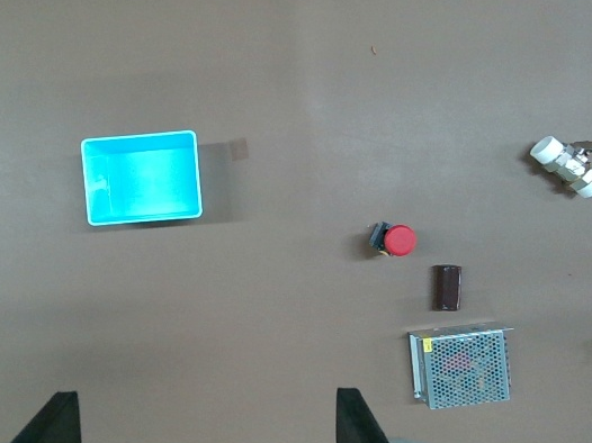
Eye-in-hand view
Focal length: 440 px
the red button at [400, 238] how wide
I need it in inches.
1.5 in

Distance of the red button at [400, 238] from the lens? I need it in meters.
0.536 m

